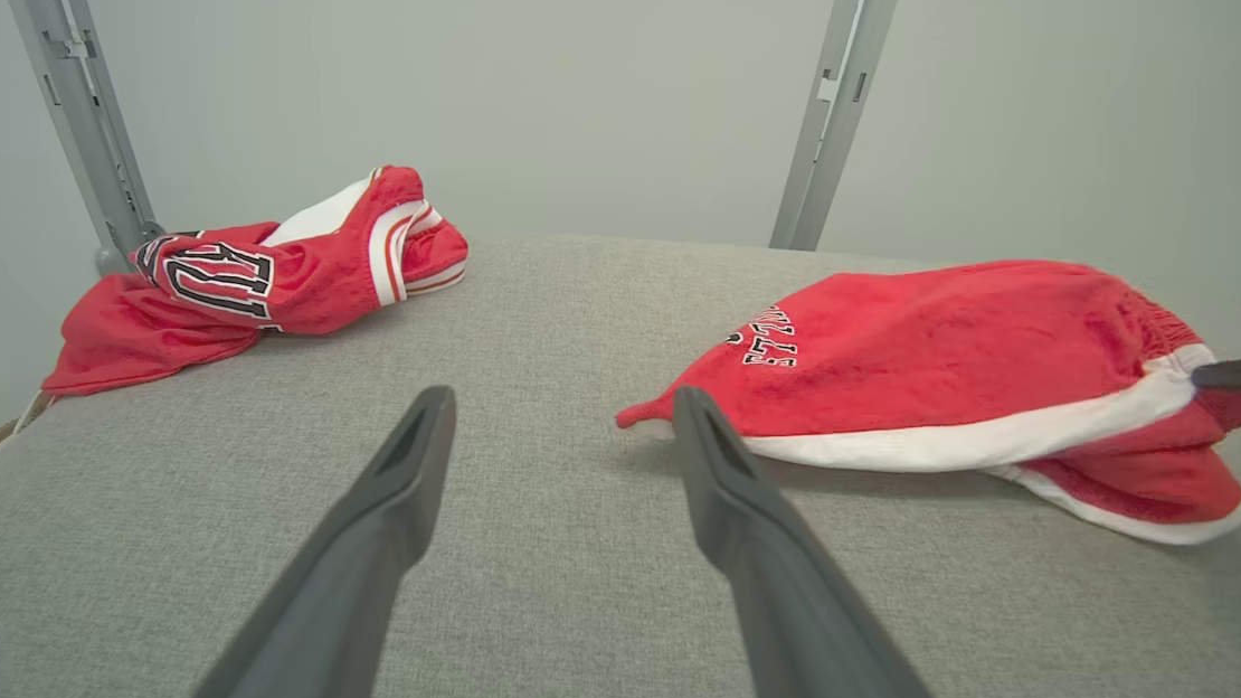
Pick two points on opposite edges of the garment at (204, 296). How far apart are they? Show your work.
Actual size ≈ 25.4 cm
Edge pixels: (65, 339), (446, 222)
Size in pixels = √((446 − 65)² + (339 − 222)²) = 399 px
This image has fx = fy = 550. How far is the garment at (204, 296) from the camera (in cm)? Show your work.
Depth = focal length × actual size / size in pixels = 550 × 25.4 / 399 = 35.0 cm
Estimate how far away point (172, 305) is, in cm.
31.9
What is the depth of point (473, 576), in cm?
22.1
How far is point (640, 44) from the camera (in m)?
0.692
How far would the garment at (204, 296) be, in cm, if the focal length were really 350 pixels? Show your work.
Depth = focal length × actual size / size in pixels = 350 × 25.4 / 399 = 22.3 cm
